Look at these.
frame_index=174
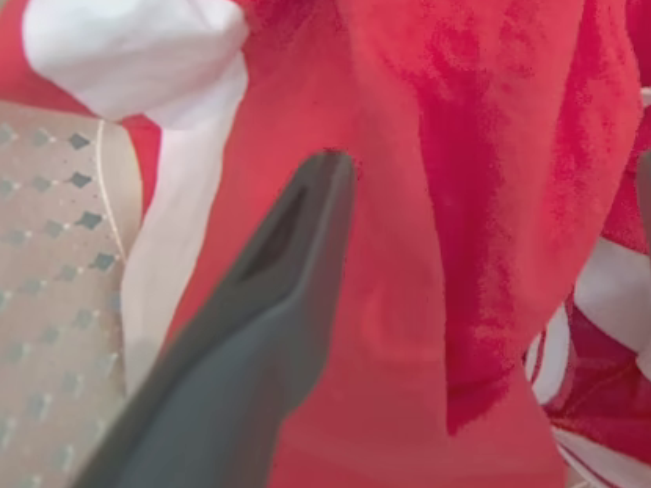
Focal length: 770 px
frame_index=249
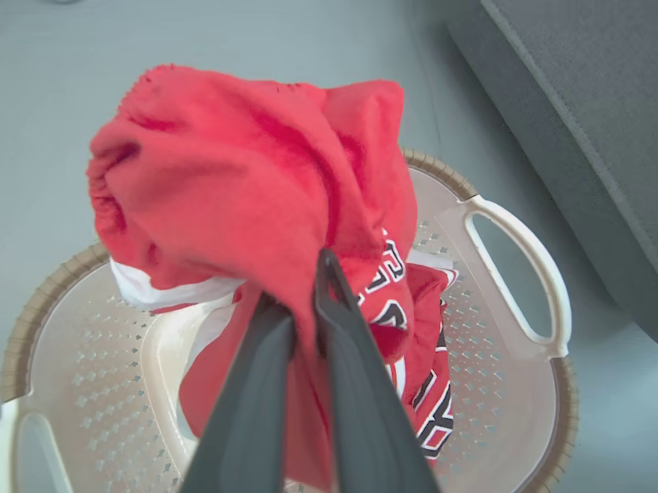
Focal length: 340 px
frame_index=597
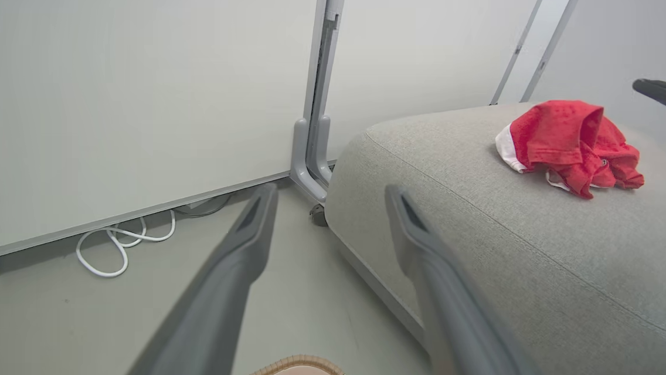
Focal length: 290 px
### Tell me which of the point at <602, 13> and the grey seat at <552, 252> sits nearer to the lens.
grey seat at <552, 252>

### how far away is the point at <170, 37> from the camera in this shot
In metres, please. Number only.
0.496

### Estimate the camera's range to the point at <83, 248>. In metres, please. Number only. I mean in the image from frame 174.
0.233

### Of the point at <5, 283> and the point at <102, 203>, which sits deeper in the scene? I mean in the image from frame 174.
point at <102, 203>

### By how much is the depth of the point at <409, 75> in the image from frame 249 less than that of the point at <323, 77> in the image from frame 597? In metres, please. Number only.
0.310

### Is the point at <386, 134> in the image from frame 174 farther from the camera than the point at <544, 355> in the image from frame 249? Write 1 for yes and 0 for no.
0

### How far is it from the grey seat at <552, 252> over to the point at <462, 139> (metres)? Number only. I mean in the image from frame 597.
0.236

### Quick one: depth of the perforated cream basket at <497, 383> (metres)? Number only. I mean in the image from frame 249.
0.252

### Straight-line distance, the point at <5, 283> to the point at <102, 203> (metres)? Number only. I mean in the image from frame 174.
0.051

